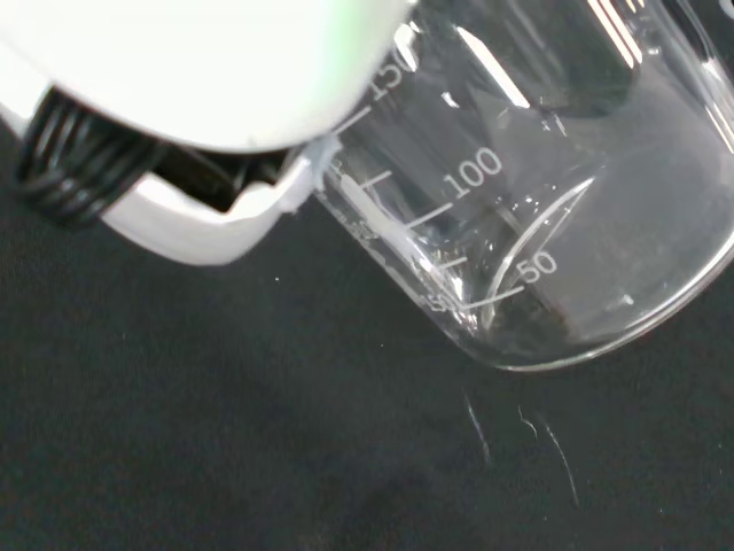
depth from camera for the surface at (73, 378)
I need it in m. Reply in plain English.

The range from the camera to the surface at (73, 378) is 0.220 m.

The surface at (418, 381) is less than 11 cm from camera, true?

no

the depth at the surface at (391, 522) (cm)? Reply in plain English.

From the lens, the surface at (391, 522) is about 24.9 cm away.

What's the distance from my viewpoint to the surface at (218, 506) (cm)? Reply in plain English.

The surface at (218, 506) sits 22.9 cm from the camera.

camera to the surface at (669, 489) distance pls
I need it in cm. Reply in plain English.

The distance between the lens and the surface at (669, 489) is 29.4 cm.

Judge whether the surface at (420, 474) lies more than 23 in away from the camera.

no

